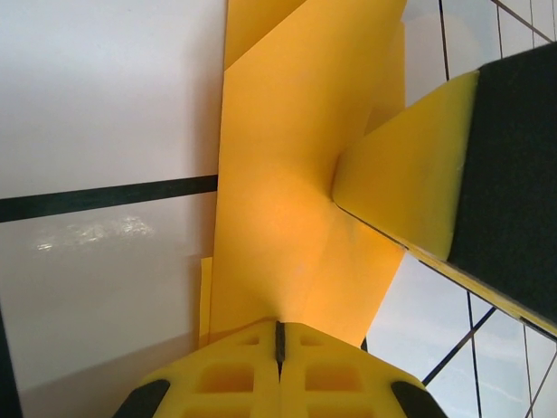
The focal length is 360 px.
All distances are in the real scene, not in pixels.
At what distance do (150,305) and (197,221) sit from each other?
0.02m

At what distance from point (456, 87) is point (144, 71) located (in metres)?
0.06

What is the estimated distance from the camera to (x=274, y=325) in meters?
0.09

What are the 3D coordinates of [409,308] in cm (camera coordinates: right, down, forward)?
(5.6, 4.2, 15.2)

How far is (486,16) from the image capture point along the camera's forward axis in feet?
0.76

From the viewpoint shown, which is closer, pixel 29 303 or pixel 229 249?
pixel 29 303

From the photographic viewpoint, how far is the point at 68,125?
67mm

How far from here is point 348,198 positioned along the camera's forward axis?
0.302 feet

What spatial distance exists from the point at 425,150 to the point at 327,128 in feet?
0.13

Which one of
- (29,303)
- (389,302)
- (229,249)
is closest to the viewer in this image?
(29,303)

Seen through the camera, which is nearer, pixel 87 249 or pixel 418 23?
pixel 87 249

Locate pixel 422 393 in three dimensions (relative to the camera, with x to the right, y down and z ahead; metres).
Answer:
(0.025, 0.031, 0.060)

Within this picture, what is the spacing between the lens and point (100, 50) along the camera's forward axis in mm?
71

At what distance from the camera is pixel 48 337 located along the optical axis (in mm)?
64

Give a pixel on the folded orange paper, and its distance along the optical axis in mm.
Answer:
[286, 172], 96 mm

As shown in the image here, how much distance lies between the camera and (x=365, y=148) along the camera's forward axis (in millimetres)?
89

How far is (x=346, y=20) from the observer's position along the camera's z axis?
10.7cm
